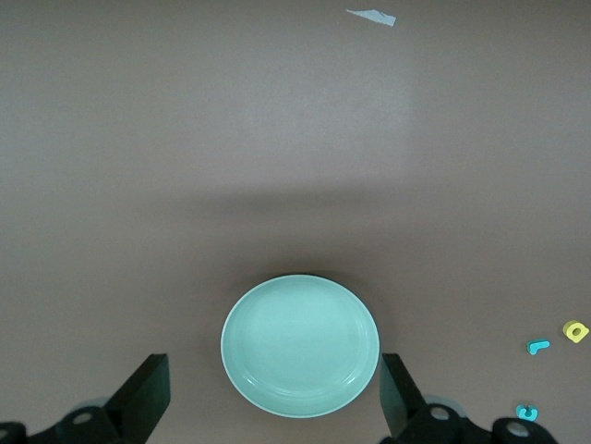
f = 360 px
1. Looking at this photo, is pixel 269,78 farther from the camera than pixel 440,360? True or false?
False.
2. Given the green plate at 300,344 and pixel 418,29, return the one farther from the camera.
green plate at 300,344
3. Let me know the depth of pixel 345,69. (in m) Number only.
0.401
4. Give an estimate of the distance between pixel 269,78 and pixel 42,88. (in m) Number only.
0.263
5. Has pixel 47,59 got more than 0.2 meters of space between it and the camera? True or false?
True.
6. Measure the straight-line distance from pixel 440,360 to the green plate at 300,344. (in m) Number only.
0.188
7. Estimate depth: pixel 173,200. (in m) Number only.
0.435
8. How far back from the lens is pixel 42,88, in m? Number only.
0.409
